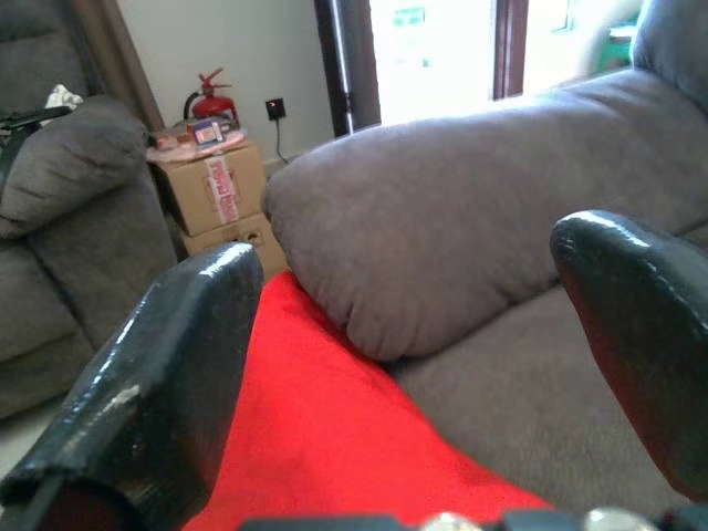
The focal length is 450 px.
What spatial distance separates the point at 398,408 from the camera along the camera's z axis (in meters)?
0.326

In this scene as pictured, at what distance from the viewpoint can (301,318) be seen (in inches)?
17.01

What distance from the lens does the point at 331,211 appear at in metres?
0.414

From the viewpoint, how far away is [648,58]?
2.093ft

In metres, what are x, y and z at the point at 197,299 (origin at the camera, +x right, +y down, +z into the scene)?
(-0.024, 0.006, 0.069)

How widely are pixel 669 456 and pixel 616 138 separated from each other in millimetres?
538

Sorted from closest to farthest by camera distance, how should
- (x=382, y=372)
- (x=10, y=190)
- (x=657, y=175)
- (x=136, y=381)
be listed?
(x=136, y=381) → (x=382, y=372) → (x=657, y=175) → (x=10, y=190)

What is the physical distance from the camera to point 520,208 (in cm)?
43.5

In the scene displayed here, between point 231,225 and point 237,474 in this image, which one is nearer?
point 237,474

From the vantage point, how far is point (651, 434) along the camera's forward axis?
75mm

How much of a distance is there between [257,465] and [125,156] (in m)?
0.664

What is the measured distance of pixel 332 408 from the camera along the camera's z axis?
0.324m

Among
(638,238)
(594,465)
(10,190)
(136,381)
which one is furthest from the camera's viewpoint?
(10,190)

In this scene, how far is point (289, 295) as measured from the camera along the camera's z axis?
456mm

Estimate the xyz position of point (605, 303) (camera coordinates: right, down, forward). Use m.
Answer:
(0.048, 0.008, 0.085)

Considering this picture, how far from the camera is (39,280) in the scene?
0.815 meters

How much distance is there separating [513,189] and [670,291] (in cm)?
39.9

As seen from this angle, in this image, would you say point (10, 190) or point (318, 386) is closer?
point (318, 386)

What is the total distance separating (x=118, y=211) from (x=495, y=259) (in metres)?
0.715

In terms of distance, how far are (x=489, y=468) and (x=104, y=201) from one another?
31.15 inches

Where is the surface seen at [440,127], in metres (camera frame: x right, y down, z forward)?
(0.097, -0.149, 0.491)

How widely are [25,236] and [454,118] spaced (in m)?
0.767

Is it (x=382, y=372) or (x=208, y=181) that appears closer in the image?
(x=382, y=372)
